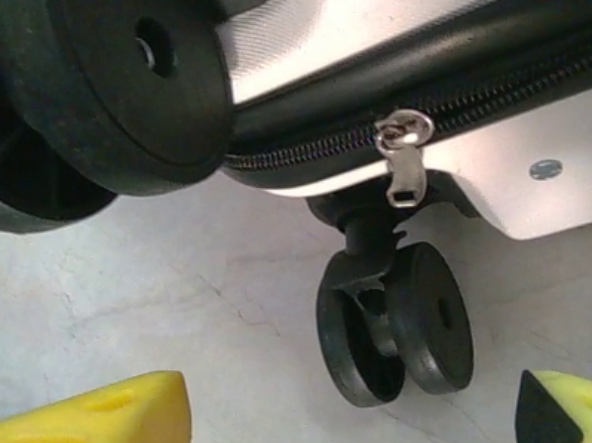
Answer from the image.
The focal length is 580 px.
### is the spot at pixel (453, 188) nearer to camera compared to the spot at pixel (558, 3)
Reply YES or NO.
NO

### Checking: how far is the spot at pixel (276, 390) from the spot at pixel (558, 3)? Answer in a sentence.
It comes to 21.9 cm.

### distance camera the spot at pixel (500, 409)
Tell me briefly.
22.3 cm, roughly.

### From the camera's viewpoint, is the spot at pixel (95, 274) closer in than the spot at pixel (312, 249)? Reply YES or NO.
NO

